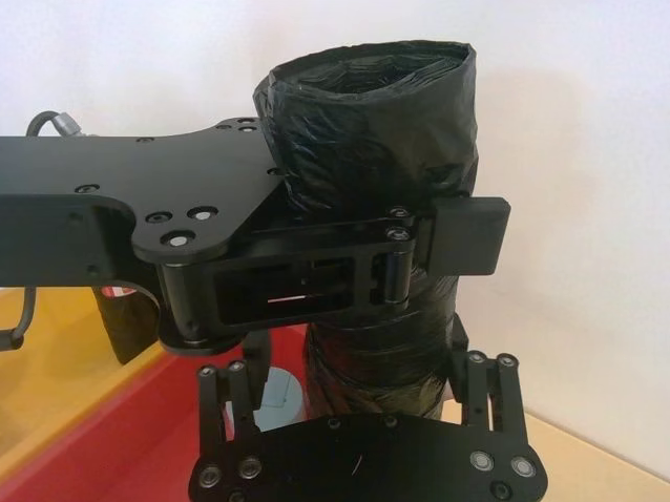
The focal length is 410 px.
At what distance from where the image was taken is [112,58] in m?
0.375

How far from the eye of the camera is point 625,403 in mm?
234

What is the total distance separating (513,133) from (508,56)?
0.118ft

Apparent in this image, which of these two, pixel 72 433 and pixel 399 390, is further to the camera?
pixel 72 433

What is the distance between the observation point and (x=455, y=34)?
0.195 meters

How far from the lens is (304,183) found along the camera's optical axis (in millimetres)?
91

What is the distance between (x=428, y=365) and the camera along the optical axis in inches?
5.71

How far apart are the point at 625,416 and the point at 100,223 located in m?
0.285

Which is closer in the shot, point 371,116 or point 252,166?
point 371,116

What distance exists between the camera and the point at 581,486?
260mm

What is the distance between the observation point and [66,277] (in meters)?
0.098

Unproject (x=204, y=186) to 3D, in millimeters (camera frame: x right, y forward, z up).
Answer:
(-30, 95, 15)

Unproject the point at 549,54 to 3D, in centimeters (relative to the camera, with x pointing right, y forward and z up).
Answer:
(9.3, 17.6, 8.5)

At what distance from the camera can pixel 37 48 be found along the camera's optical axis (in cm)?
45.0

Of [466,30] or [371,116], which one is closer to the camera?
[371,116]

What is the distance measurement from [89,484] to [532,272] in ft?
1.047

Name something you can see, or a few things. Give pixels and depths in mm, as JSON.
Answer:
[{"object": "roll", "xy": [368, 114], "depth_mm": 72}]

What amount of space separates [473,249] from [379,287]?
2.8 cm
